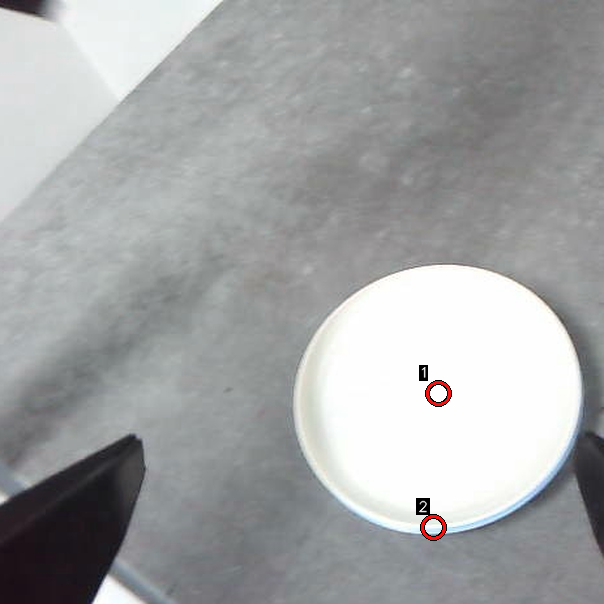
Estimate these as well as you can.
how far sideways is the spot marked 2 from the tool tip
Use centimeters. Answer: right by 4.7 cm
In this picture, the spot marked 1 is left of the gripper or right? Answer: right
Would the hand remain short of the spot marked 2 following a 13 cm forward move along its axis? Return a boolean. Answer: true
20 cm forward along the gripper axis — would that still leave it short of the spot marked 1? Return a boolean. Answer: true
